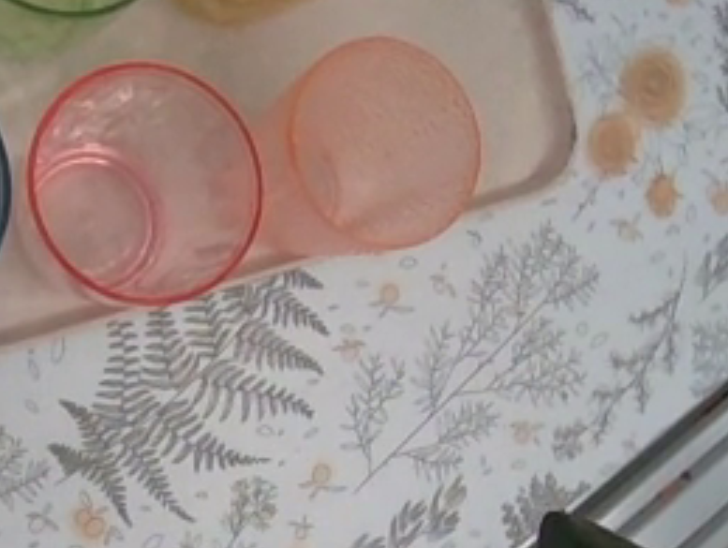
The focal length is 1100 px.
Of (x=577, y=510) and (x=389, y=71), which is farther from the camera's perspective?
(x=577, y=510)

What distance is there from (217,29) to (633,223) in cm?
23.4

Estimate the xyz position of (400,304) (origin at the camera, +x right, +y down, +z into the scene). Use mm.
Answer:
(15, 15, 521)

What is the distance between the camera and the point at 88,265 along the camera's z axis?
0.450 meters

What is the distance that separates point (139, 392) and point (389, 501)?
0.130 metres

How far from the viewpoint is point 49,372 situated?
443mm

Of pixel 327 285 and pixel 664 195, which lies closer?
pixel 327 285

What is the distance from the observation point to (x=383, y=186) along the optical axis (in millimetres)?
447

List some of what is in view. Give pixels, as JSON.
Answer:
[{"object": "peach glass", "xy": [383, 139]}, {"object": "pink glass", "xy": [144, 181]}]

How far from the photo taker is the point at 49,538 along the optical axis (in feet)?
1.427

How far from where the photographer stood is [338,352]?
0.504 meters

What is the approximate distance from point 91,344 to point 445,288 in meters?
0.172

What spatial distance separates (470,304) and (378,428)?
76 millimetres

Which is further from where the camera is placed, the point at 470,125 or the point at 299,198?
the point at 470,125

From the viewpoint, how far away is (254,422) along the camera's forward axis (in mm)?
482

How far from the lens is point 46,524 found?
1.427 feet

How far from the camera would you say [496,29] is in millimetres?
555

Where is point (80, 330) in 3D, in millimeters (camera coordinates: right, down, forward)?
(-117, 23, 445)
